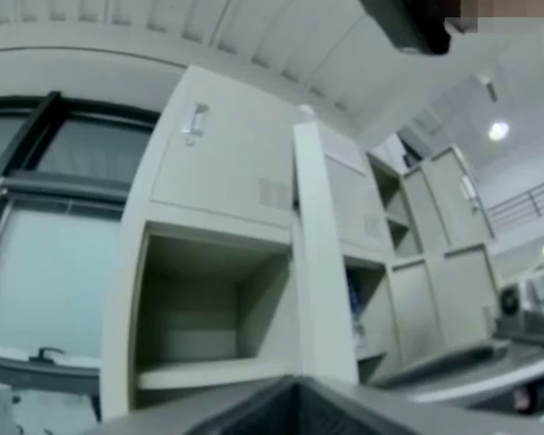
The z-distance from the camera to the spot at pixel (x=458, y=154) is 64.8 centimetres.
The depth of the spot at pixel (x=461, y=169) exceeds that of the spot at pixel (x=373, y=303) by 11.2 centimetres.
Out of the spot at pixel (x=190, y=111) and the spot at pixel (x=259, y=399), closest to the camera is the spot at pixel (x=259, y=399).
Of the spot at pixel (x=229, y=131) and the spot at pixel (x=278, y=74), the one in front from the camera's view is the spot at pixel (x=229, y=131).
